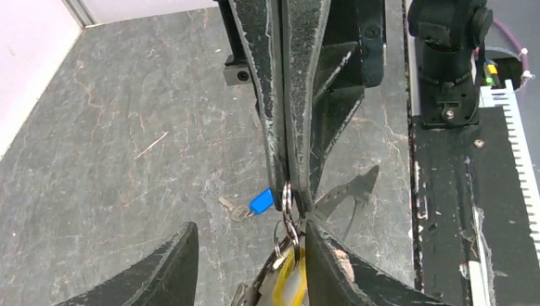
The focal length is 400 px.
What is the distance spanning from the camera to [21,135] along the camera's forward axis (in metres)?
0.744

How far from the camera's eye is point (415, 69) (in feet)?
2.004

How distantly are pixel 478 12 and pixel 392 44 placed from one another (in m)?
0.188

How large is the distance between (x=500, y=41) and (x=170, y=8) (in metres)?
0.660

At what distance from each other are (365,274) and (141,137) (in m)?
0.615

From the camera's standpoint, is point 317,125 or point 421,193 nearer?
point 317,125

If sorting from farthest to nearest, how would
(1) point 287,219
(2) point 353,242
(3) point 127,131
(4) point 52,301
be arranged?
1. (3) point 127,131
2. (4) point 52,301
3. (2) point 353,242
4. (1) point 287,219

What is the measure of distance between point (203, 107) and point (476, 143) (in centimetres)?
40.8

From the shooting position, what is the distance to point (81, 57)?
86.7 cm

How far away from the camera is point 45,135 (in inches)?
28.60

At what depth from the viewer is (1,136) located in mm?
742

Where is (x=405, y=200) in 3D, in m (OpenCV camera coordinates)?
(0.162, 0.058, 0.485)

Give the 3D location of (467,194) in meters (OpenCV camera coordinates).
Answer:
(0.229, 0.048, 0.471)

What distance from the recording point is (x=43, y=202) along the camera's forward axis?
0.622 meters

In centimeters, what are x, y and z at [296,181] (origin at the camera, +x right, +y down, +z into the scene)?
(0.9, 0.9, 13.2)

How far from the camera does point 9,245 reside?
58.2 centimetres

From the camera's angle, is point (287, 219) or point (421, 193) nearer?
point (287, 219)

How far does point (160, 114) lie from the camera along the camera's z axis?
2.254 feet

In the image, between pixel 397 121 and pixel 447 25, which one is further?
pixel 397 121

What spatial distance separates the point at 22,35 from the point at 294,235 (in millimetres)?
894

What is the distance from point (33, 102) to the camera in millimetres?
803

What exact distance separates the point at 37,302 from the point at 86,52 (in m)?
0.562

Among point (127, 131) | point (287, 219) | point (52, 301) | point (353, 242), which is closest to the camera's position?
point (287, 219)
